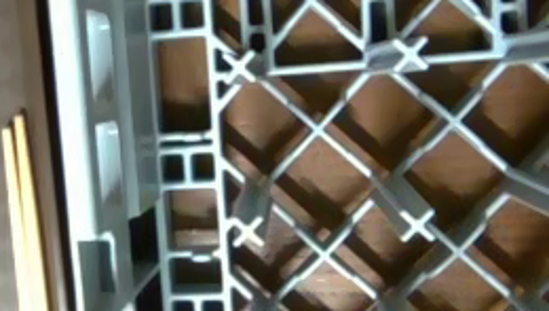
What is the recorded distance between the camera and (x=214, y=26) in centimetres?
29.9

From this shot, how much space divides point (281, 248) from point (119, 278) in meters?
0.096

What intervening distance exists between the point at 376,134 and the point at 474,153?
40 mm

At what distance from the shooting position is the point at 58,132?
0.317 m

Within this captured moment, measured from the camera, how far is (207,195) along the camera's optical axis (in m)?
0.314

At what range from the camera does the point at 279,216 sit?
318 mm

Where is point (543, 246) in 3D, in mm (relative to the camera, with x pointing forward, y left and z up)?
(318, -111, -39)

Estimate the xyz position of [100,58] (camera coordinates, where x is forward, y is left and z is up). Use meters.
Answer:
(0.236, 0.062, 0.035)

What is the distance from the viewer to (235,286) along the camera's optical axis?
312 millimetres

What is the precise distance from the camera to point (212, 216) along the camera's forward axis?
1.037 ft

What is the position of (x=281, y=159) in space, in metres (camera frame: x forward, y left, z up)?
(0.310, -0.002, -0.002)

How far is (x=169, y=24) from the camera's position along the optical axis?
30.2cm

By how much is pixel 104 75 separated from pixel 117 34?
0.079ft

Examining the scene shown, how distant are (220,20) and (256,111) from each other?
0.142ft

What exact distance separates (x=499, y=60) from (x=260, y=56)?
0.094m

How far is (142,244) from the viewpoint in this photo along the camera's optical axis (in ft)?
1.012

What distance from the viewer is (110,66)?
0.249 m

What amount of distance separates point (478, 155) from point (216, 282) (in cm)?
12.6
